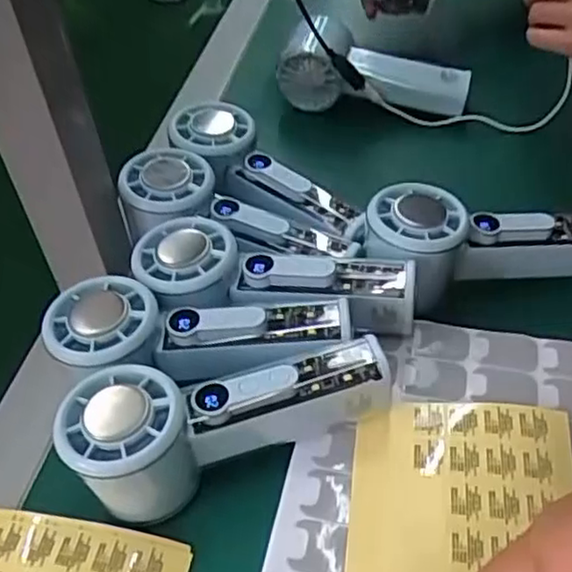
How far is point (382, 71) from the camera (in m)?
0.53
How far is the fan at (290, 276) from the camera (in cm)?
37.1
